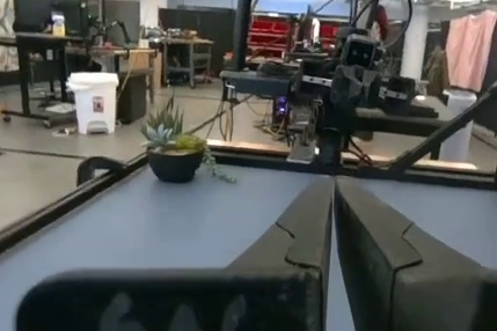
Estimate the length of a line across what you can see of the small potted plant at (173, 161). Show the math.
Real size ~ 10.1 cm
Endpoints: (156, 174), (203, 139)
Size in the image = sqrt((203 - 156)**2 + (174 - 139)**2) = 59 px
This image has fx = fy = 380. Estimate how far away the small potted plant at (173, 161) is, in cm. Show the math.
Distance = focal length * real size / size in the image = 380 * 10.1 / 59 = 65.1 cm
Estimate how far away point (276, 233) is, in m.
0.071
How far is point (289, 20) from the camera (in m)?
4.627
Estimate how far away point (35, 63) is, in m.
4.403
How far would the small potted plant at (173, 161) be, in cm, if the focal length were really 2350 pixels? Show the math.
Distance = focal length * real size / size in the image = 2350 * 10.1 / 59 = 402.3 cm
